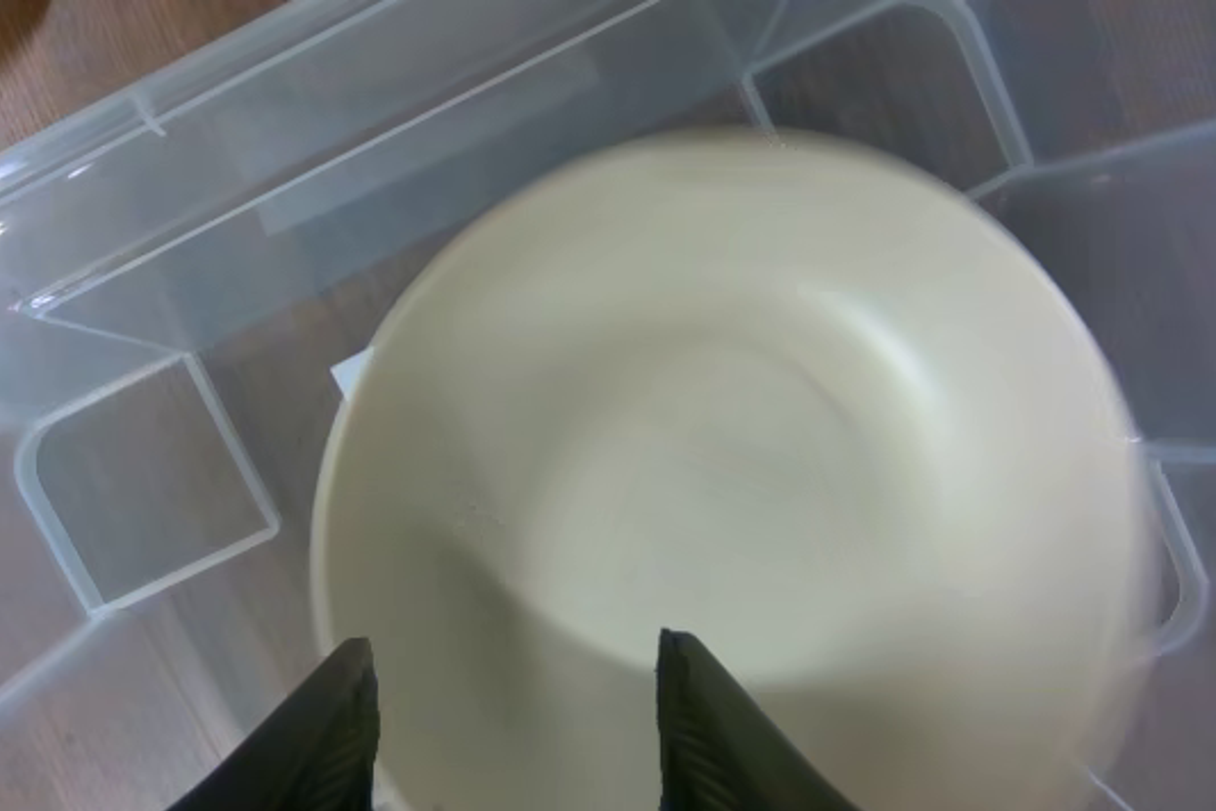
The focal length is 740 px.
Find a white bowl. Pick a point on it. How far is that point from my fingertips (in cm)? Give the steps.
Where the fingertips would meet: at (497, 679), depth ≈ 9.5 cm
White bowl: at (736, 420), depth ≈ 23.5 cm
Forward = object depth - fingertip depth = 23.5 - 9.5 = 14.0 cm
Right of the fingertips ≈ 7.6 cm
Down from the fingertips ≈ -3.1 cm
Straight-line distance = sqrt(forward^2 + right^2 + down^2) = sqrt(14.0^2 + 7.6^2 + (-3.1)^2) = 16.2 cm
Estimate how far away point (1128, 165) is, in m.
0.251
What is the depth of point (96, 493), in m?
0.261
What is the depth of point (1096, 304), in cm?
25.4
